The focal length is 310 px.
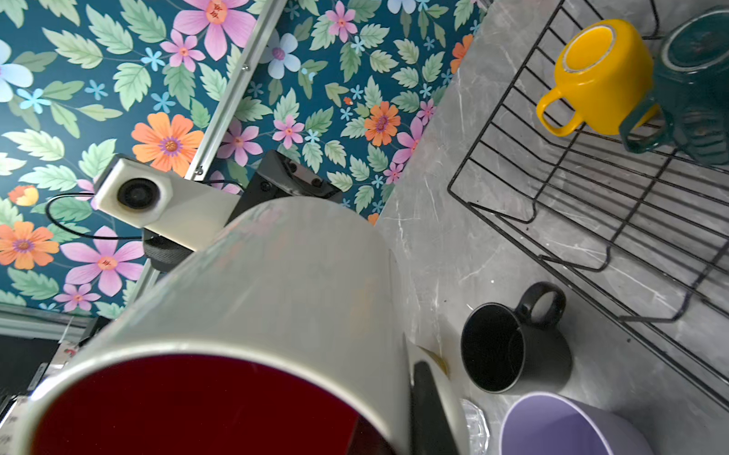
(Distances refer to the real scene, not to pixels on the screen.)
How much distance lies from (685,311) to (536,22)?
50.5 cm

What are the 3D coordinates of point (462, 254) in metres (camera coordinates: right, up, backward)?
(0.168, -0.041, -0.507)

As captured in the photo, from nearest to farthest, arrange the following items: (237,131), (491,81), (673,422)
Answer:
(673,422) → (491,81) → (237,131)

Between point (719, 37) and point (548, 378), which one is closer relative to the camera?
point (719, 37)

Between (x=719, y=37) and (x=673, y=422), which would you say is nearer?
(x=719, y=37)

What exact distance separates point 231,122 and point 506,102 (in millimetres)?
549

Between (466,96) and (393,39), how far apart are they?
0.222 metres

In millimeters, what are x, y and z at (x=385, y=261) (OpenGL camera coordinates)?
(9, -11, -113)

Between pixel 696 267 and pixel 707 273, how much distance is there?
24 millimetres

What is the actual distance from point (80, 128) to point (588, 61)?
786mm

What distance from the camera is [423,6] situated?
0.672m

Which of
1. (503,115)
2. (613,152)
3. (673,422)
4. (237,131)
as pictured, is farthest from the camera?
(237,131)

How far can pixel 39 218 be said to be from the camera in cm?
62.7

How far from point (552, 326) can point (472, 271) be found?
15.4 cm

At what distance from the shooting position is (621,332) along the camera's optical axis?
0.976ft

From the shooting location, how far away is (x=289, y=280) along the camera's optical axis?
3.22 inches

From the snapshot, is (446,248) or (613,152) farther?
(446,248)

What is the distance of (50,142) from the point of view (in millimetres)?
586

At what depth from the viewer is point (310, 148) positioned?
730 mm

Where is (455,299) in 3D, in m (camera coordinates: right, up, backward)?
(0.150, -0.107, -0.491)

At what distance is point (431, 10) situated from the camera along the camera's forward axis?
68.1cm

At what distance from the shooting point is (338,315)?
0.256 feet

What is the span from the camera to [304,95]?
26.67 inches
